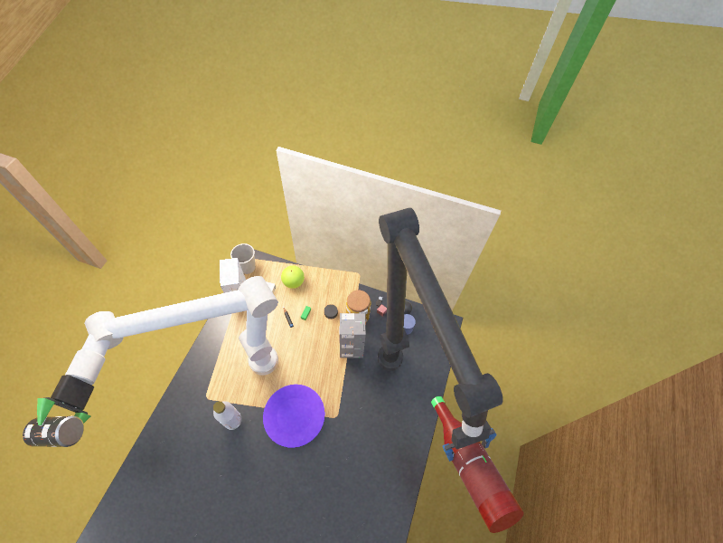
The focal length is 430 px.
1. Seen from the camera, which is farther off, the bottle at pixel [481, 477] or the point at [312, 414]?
The point at [312, 414].
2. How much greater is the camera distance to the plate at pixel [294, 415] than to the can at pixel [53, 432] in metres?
0.4 m.
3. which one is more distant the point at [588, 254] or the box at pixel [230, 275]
The point at [588, 254].
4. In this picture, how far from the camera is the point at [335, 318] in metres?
1.5 m.
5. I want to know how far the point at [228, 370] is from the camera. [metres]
1.4 m.
